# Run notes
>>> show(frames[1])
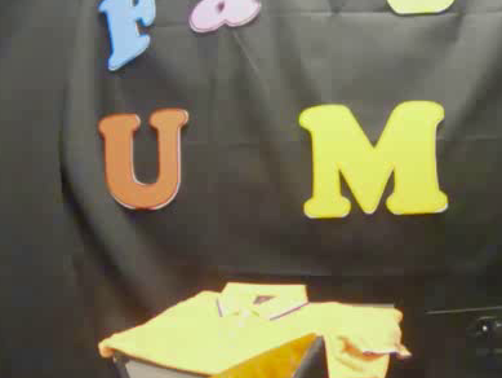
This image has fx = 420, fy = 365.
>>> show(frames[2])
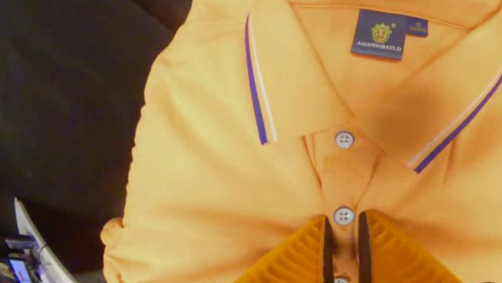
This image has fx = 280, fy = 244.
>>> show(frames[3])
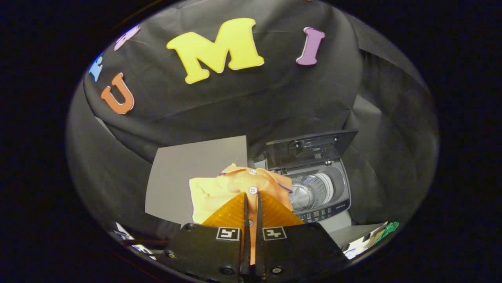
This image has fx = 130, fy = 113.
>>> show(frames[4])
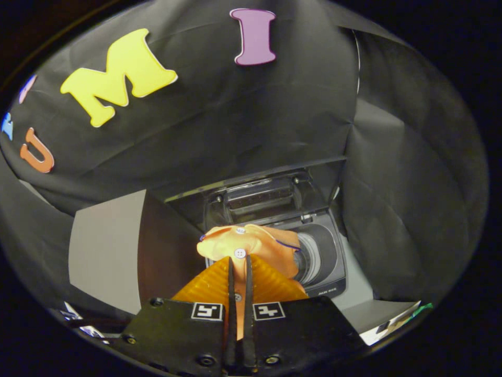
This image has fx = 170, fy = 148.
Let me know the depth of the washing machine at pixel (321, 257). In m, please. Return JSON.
{"answer_m": 0.462}
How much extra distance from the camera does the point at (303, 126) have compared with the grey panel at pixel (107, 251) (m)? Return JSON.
{"answer_m": 0.420}
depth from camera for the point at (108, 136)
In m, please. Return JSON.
{"answer_m": 0.422}
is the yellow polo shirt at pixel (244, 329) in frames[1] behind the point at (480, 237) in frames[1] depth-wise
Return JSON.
{"answer": false}
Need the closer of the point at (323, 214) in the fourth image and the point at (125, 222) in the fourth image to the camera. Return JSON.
{"answer": "point at (125, 222) in the fourth image"}
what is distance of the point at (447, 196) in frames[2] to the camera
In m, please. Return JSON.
{"answer_m": 0.106}
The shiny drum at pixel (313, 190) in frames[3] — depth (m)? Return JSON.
{"answer_m": 0.592}
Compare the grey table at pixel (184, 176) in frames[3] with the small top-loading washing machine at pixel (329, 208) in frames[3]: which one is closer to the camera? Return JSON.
{"answer": "grey table"}
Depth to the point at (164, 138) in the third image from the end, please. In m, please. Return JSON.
{"answer_m": 0.171}
